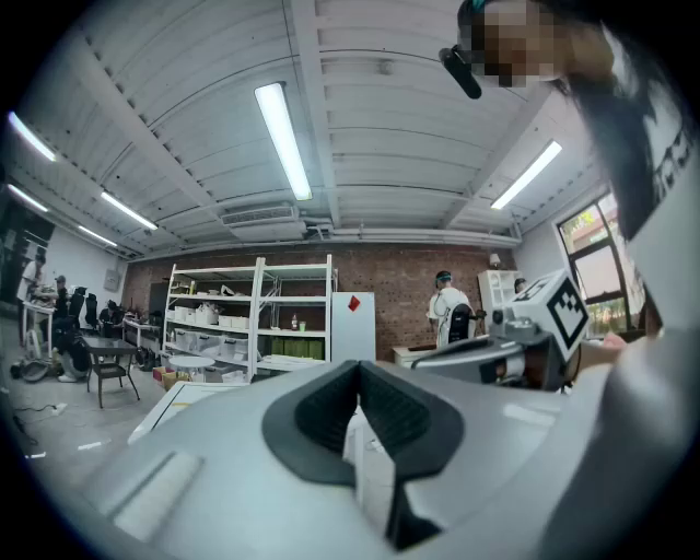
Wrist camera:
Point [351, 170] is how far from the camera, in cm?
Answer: 184.7
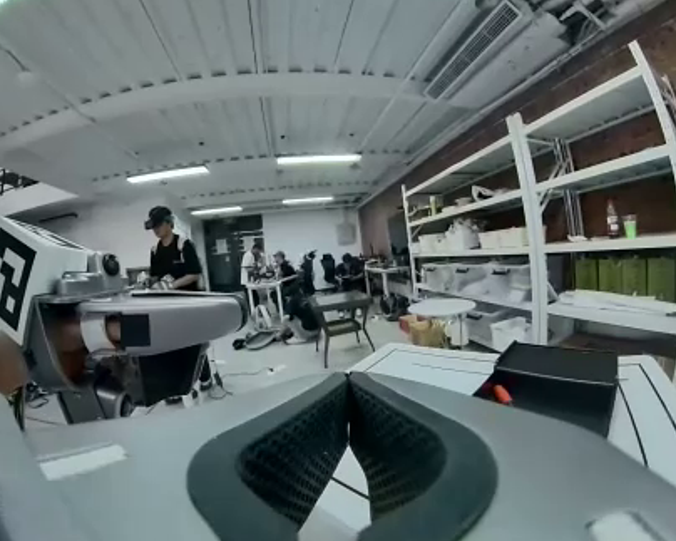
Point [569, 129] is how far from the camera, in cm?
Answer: 131.7
